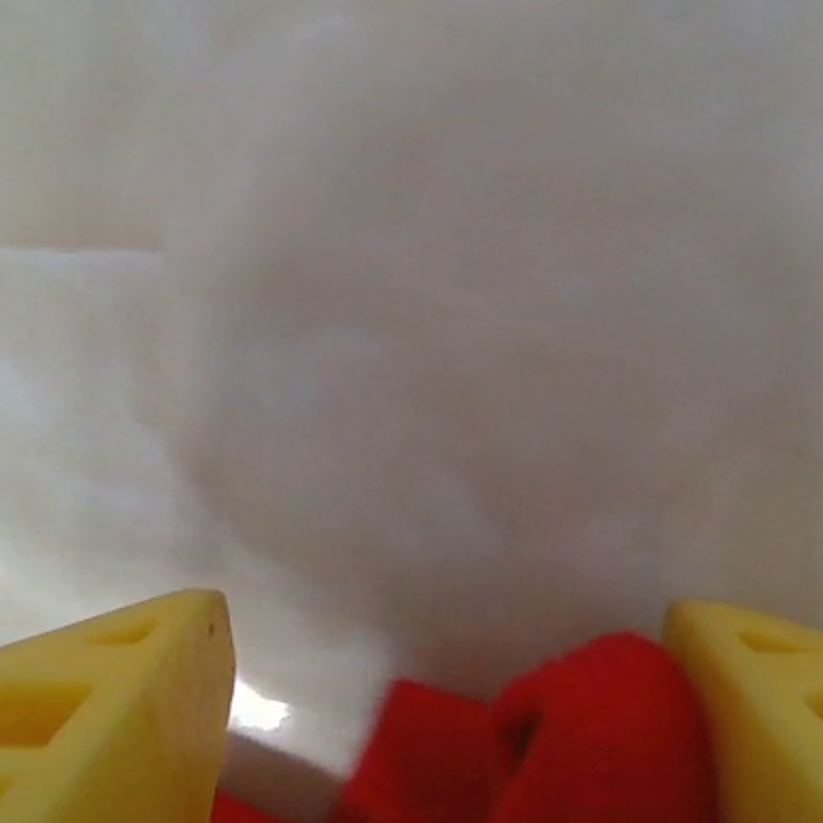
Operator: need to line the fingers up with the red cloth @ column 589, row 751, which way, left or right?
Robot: right
